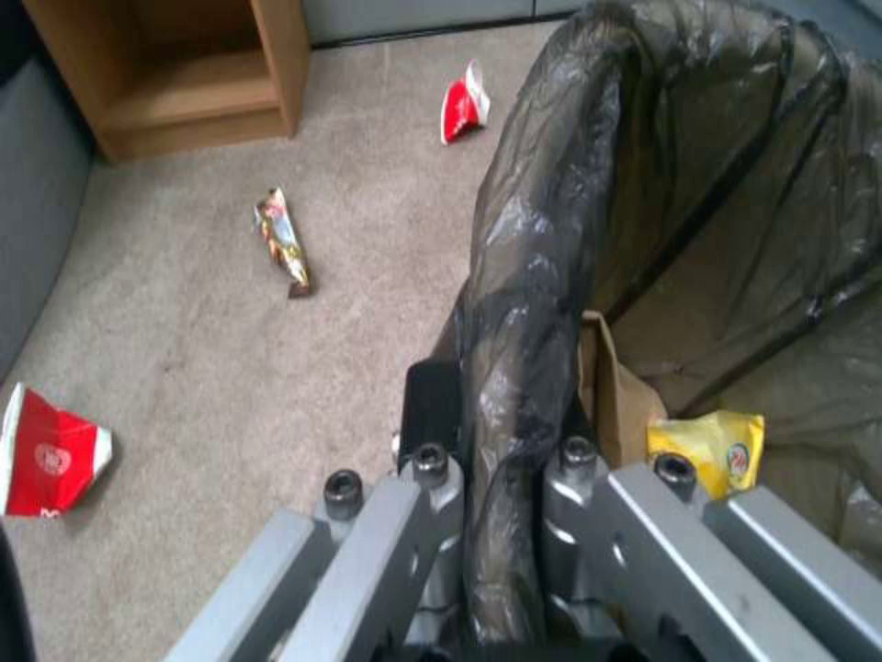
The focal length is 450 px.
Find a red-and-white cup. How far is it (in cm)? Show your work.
Pixel: (465, 100)
Edges: (443, 102), (491, 104)
Size in pixels = sqrt((491 - 443)^2 + (104 - 102)^2) = 48 px
Actual size ≈ 9.7 cm
Depth = focal length * actual size / size in pixels = 450 * 9.7 / 48 = 90.9 cm
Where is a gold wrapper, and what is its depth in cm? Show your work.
Pixel: (286, 241)
Edges: (265, 196), (299, 295)
Size in pixels = sqrt((299 - 265)^2 + (295 - 196)^2) = 105 px
Actual size ≈ 17.5 cm
Depth = focal length * actual size / size in pixels = 450 * 17.5 / 105 = 75.0 cm
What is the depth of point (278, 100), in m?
0.897
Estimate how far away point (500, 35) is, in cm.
110.3
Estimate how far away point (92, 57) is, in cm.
89.3
